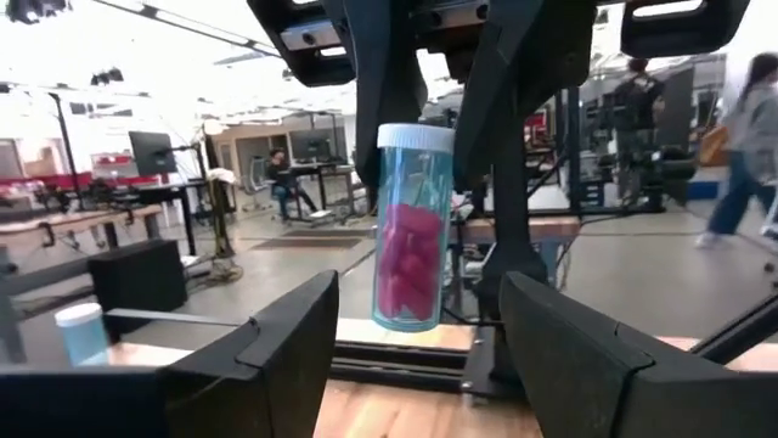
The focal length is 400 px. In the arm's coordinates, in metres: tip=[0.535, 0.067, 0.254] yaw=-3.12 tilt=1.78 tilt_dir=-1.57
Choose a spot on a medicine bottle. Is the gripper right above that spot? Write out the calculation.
Medicine bottle: pixel (413, 228)
Where the gripper would land: (428, 290)
Error right in the image ≈ -0.002 m
Error up in the image ≈ 0.000 m
Image right, in the arm's axes = (cos(yaw), sin(yaw)) = (cos(-3.12), sin(-3.12)) = (-1.000, -0.022)
Image up, in the arm's axes = (-sin(yaw), cos(yaw)) = (0.022, -1.000)
Move = error right × image right + error up × image up = -0.002 × (-1.000, -0.022) + 0.000 × (0.022, -1.000) = (0.002, 0.000) m
Goal = tip + move = (0.535, 0.067) + (0.002, 0.000) = (0.537, 0.067) m
Distance to move = √(0.002² + 0.000²) = 0.002 m
Lined up (within 0.02 m)? 0.002 < 0.02, so yes
